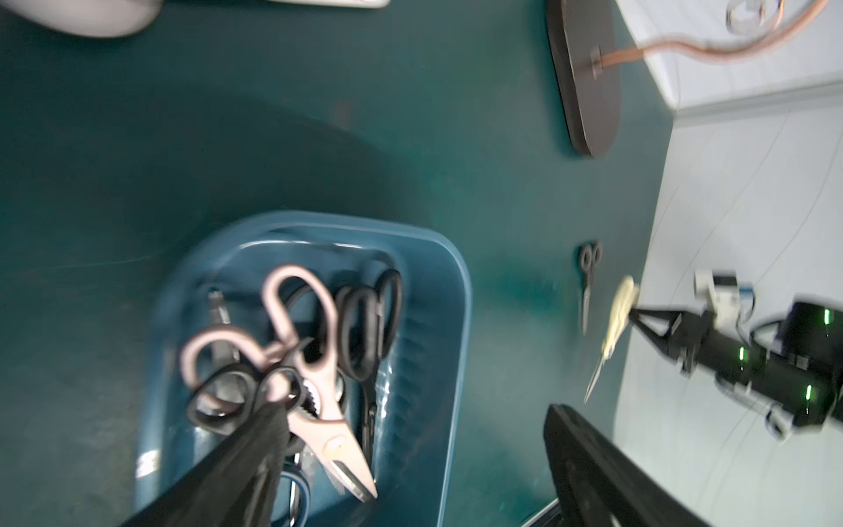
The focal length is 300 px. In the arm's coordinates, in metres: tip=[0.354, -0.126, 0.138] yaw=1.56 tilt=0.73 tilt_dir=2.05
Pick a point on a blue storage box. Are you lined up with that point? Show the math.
Blue storage box: pixel (347, 247)
Where the gripper would land if lowered straight down: (300, 317)
Error right in the picture: about 0.034 m
Error up in the picture: about 0.039 m
Picture right, in the arm's axes = (cos(yaw), sin(yaw)) = (cos(1.56), sin(1.56)) = (0.011, 1.000)
Picture up, in the arm's axes = (-sin(yaw), cos(yaw)) = (-1.000, 0.011)
Move = error right * picture right + error up * picture up = 0.034 * (0.011, 1.000) + 0.039 * (-1.000, 0.011) = (-0.039, 0.034) m
Target = tip + move = (0.354, -0.126) + (-0.039, 0.034) = (0.315, -0.092) m
Distance to move = sqrt((-0.039)^2 + 0.034^2) = 0.052 m
Lined up (within 0.02 m)? 0.052 >= 0.02, so no
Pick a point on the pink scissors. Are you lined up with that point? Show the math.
Pink scissors: pixel (326, 434)
Where the gripper would land if lowered straight down: (300, 317)
Error right in the picture: about 0.006 m
Error up in the picture: about -0.069 m
Picture right, in the arm's axes = (cos(yaw), sin(yaw)) = (cos(1.56), sin(1.56)) = (0.011, 1.000)
Picture up, in the arm's axes = (-sin(yaw), cos(yaw)) = (-1.000, 0.011)
Move = error right * picture right + error up * picture up = 0.006 * (0.011, 1.000) + (-0.069) * (-1.000, 0.011) = (0.069, 0.005) m
Target = tip + move = (0.354, -0.126) + (0.069, 0.005) = (0.423, -0.121) m
Distance to move = sqrt(0.069^2 + 0.005^2) = 0.069 m
Lined up (within 0.02 m)? 0.069 >= 0.02, so no
